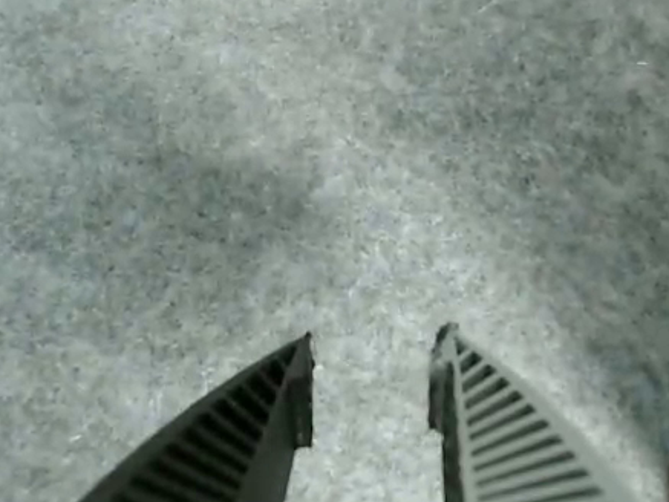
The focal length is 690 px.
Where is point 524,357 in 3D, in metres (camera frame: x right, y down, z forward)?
(0.047, 0.026, 0.170)

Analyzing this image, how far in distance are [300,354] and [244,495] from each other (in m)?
0.037

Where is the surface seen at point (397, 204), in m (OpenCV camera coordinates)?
(0.016, -0.012, 0.177)

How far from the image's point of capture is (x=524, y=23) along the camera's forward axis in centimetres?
18.2

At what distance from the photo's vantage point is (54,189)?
0.606 ft

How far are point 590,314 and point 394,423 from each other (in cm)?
5.5

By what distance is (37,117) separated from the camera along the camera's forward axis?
0.188m

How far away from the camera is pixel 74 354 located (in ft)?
0.584

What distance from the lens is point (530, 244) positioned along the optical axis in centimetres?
17.3

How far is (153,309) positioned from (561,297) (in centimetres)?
10.3

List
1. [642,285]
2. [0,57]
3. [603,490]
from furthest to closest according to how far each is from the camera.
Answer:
1. [0,57]
2. [642,285]
3. [603,490]

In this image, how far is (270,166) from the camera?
0.595ft

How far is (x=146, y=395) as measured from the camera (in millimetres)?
175

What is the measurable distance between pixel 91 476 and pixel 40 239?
0.204ft

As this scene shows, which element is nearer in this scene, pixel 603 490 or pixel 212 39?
pixel 603 490

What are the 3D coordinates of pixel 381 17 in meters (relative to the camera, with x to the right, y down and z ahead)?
(0.013, -0.062, 0.185)

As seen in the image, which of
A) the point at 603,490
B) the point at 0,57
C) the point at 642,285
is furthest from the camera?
the point at 0,57

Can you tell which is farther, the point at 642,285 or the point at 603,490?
the point at 642,285

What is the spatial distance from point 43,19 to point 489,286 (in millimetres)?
140

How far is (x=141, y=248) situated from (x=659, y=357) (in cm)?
13.2

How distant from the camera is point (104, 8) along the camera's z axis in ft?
0.626

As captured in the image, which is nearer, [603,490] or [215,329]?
[603,490]

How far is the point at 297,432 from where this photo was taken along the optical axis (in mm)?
125
